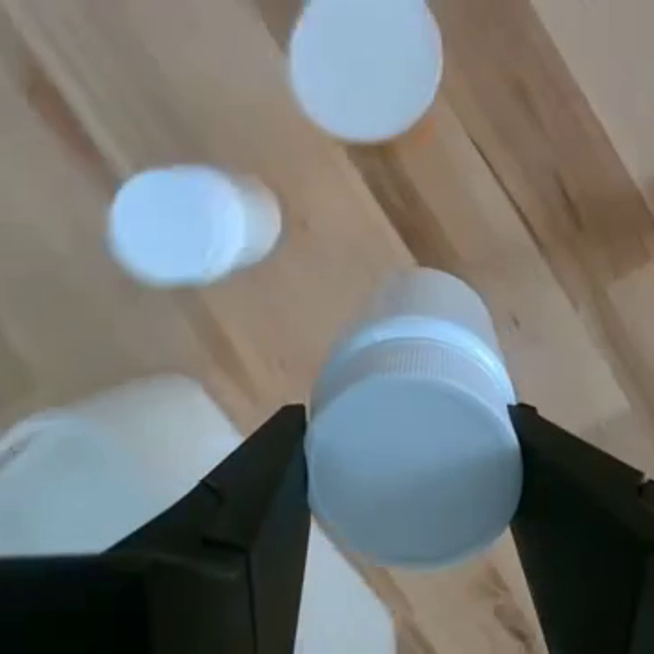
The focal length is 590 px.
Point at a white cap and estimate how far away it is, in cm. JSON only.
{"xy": [366, 42], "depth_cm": 16.8}
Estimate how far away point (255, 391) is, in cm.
26.6
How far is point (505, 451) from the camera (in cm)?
8.9
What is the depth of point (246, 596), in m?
0.061
